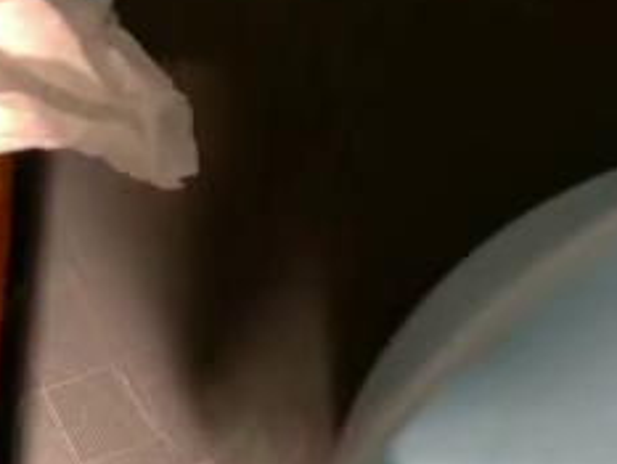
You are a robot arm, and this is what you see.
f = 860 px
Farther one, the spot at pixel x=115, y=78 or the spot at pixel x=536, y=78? the spot at pixel x=536, y=78
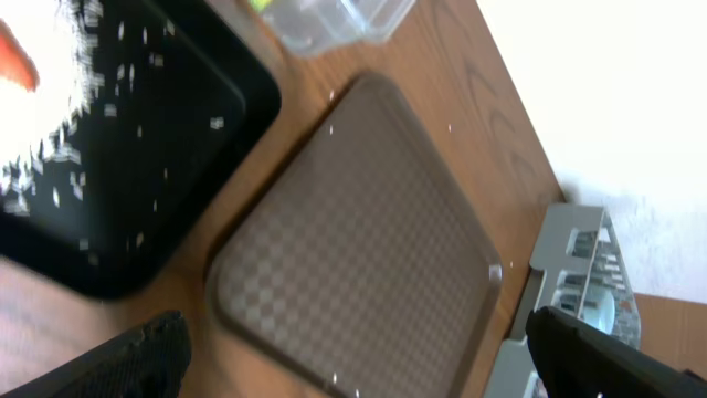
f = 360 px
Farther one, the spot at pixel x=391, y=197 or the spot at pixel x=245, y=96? the spot at pixel x=391, y=197
